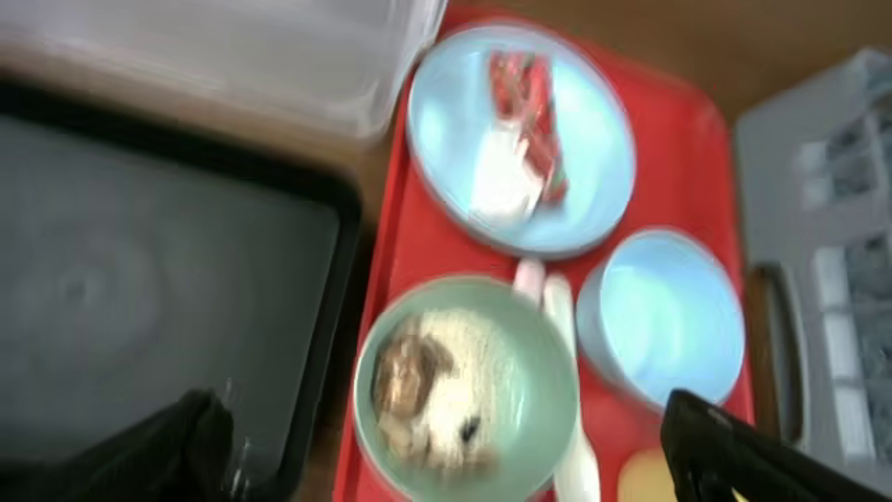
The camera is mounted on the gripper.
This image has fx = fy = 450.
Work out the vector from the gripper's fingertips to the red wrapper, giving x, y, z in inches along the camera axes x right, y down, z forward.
(2.3, -7.1, 10.4)
